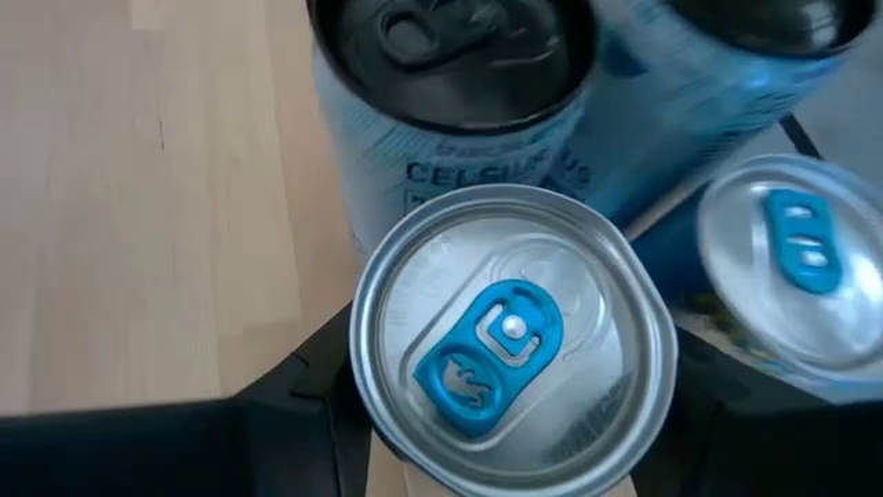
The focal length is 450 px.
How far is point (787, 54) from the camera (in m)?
0.089
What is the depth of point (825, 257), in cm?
9.8
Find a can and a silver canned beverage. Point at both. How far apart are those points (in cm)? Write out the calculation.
Can: pixel (762, 254), depth ~ 9.9 cm
Silver canned beverage: pixel (513, 345), depth ~ 7.0 cm
Difference across the image ~ 6.2 cm
Depth difference = 9.9 - 7.0 = 2.9 cm
Total distance = sqrt(difference across the image**2 + depth difference**2) = sqrt(6.2**2 + 2.9**2) = 6.8 cm
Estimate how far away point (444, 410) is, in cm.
6.8
